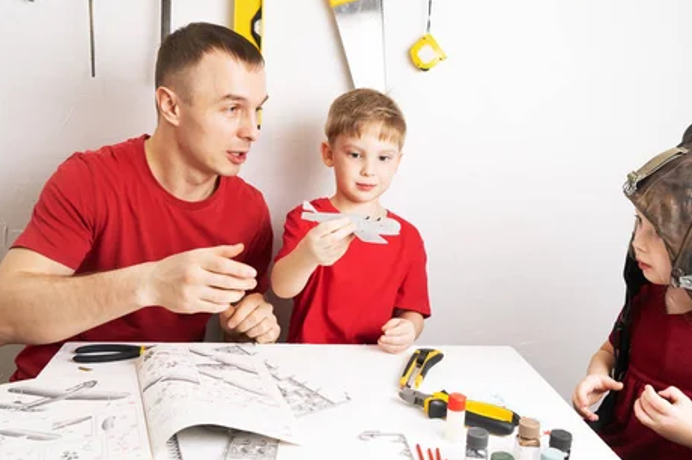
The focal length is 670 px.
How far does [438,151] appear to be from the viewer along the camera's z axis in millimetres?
1938

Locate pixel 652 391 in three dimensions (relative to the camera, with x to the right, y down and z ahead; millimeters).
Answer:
(529, 279, 1148)

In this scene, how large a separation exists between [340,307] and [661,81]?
3.88 ft

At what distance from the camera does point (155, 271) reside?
1225mm

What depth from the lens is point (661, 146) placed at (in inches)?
79.1

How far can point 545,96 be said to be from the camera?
1951 mm

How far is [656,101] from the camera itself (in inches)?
78.2

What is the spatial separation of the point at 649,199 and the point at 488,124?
29.5 inches

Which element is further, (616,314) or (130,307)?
(616,314)

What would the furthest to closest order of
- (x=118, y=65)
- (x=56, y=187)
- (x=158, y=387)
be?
(x=118, y=65) > (x=56, y=187) > (x=158, y=387)

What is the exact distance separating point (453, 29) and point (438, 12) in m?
0.06

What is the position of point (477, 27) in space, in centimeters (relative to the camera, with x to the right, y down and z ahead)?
(37, -57, 188)

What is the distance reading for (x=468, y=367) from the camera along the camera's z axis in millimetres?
1331

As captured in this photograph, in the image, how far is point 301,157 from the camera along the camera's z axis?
1.92 m

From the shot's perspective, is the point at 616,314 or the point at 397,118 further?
the point at 616,314

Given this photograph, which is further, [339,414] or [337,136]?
[337,136]

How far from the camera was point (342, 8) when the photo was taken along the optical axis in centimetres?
180

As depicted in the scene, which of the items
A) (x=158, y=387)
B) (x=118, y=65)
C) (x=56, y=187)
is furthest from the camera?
(x=118, y=65)

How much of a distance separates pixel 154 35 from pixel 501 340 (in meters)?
1.36

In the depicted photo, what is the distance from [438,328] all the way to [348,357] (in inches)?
29.8

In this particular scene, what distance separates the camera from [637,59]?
6.42ft

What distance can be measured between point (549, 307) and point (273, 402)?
4.11 ft

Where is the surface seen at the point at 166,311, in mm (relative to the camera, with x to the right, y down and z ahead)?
(-438, 200, 1632)
